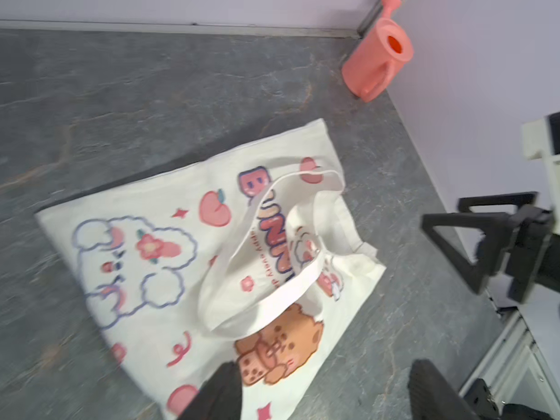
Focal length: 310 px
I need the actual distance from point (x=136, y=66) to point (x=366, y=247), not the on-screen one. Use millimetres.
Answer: 435 millimetres
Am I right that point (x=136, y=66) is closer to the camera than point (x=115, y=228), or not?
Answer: no
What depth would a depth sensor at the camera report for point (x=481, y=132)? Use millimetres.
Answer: 578 millimetres
